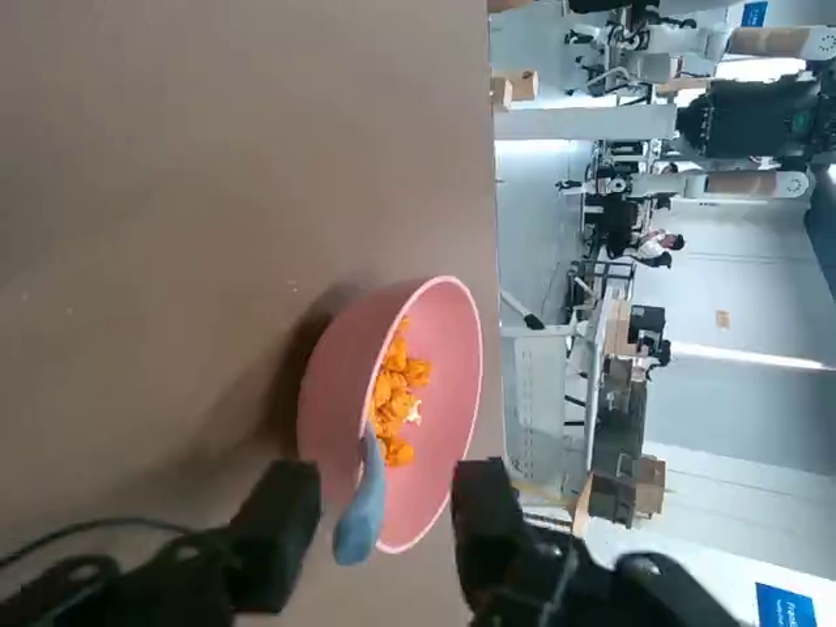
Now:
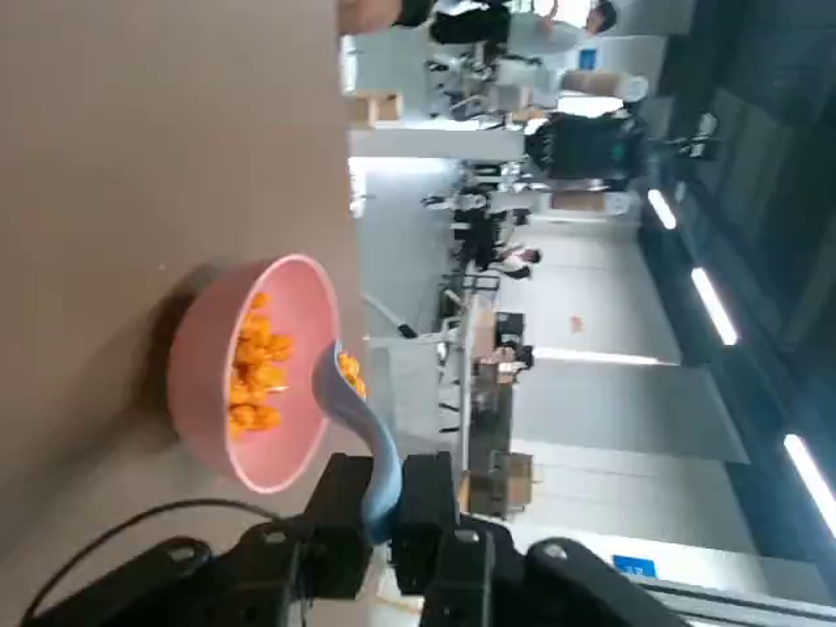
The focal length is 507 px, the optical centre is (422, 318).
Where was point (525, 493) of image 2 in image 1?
[656, 501]
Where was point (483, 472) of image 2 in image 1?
[610, 474]
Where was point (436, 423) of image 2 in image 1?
[561, 418]
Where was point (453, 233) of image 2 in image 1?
[584, 216]
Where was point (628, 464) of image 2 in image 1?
[779, 480]
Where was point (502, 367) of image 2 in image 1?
[634, 363]
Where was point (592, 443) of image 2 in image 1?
[735, 453]
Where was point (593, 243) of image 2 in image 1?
[747, 228]
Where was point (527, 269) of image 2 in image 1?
[667, 257]
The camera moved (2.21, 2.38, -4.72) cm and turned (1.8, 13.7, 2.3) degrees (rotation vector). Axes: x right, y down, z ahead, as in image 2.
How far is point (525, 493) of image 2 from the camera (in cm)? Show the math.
Same point in image 1: (656, 501)
Lens distortion: small
Without the rotation = (656, 501) rotated by (-1.8, -13.7, -2.3) degrees = (530, 498)
Parallax in x = 530 − 525 = 5 px, too small to triangulate
Depth by eye ≈ 314.8 cm
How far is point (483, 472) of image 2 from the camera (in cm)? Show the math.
Same point in image 1: (610, 474)
Lens distortion: small
Without the rotation = (610, 474) rotated by (-1.8, -13.7, -2.3) degrees = (488, 477)
Parallax in x = 488 − 483 = 5 px, too small to triangulate
Depth by eye ≈ 278.9 cm
